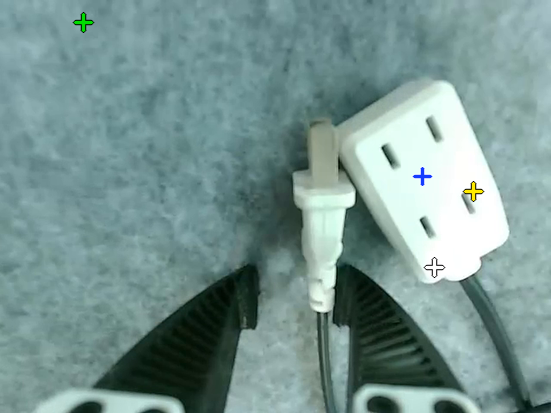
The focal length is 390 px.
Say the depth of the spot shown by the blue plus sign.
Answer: Approx. 9.0 cm
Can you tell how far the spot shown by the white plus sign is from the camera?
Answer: Approx. 9.8 cm
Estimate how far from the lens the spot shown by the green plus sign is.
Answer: Approx. 9.3 cm
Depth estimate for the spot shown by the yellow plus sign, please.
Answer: Approx. 9.2 cm
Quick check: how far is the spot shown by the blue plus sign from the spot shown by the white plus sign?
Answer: Approx. 2.4 cm
